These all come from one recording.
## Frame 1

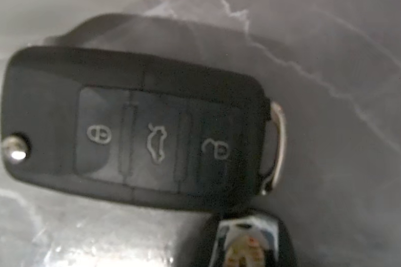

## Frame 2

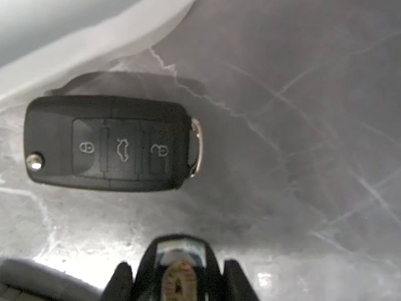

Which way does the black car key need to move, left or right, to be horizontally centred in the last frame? Right
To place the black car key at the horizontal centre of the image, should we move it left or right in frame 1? Right
